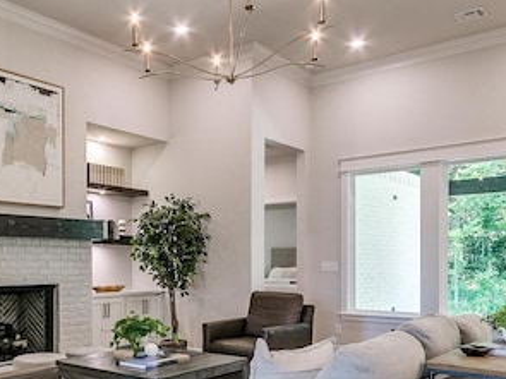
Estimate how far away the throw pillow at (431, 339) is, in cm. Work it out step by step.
Opposite edges: (398, 329), (459, 329)
Real span: about 29.2 cm
Span in pixels = 459 - 398 = 61 px
Focal length: about 550 px
Distance = focal length * real span / span in pixels = 550 * 29.2 / 61 = 263.3 cm
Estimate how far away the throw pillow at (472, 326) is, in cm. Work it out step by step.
Opposite edges: (452, 316), (491, 341)
Real span: about 25.2 cm
Span in pixels = sqrt((491 - 452)^2 + (341 - 316)^2) = 46 px
Distance = focal length * real span / span in pixels = 550 * 25.2 / 46 = 301.3 cm
